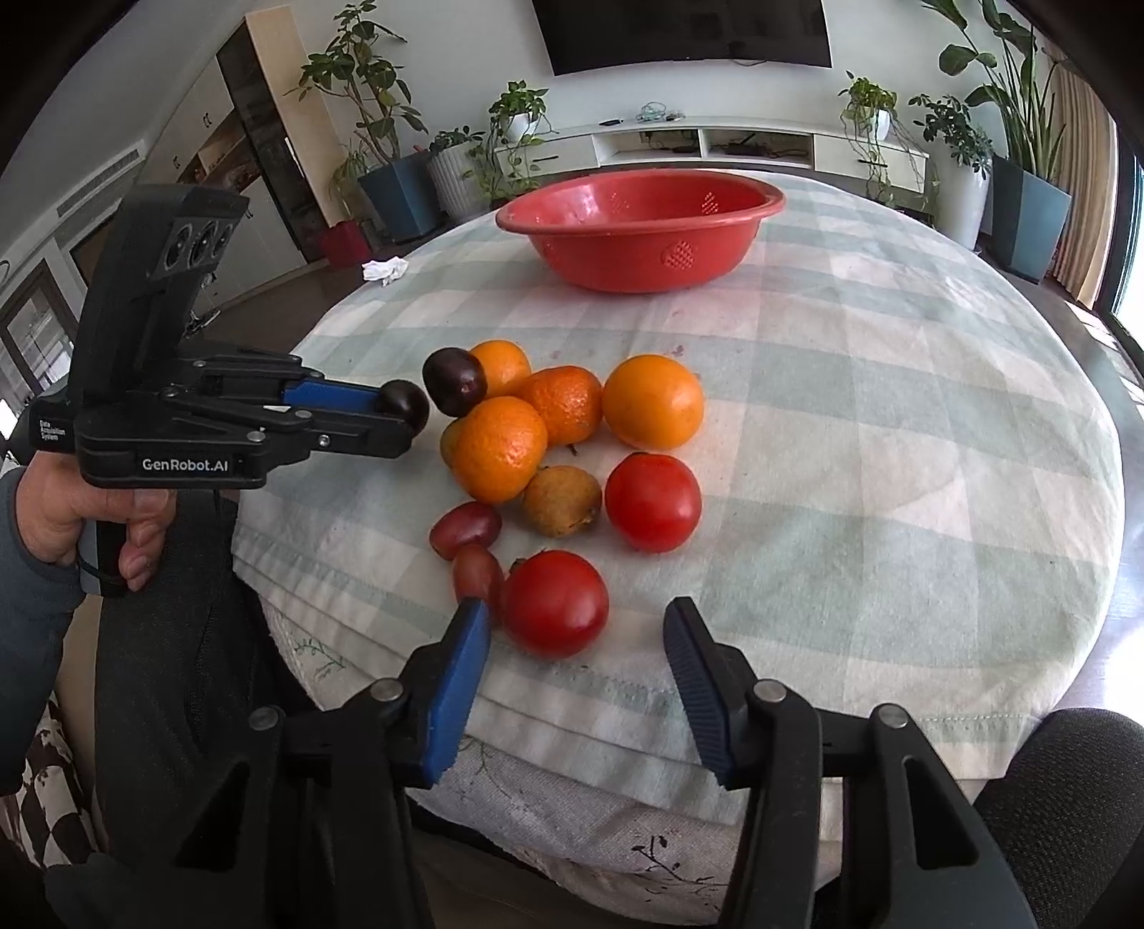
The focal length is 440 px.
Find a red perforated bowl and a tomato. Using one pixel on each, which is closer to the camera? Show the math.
Red perforated bowl: pixel (657, 230), depth ≈ 18.2 cm
Tomato: pixel (653, 498), depth ≈ 13.3 cm
Depths: 13.3 < 18.2
Answer: tomato
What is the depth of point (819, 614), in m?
0.12
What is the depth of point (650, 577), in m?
0.14
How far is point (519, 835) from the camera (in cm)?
10.1
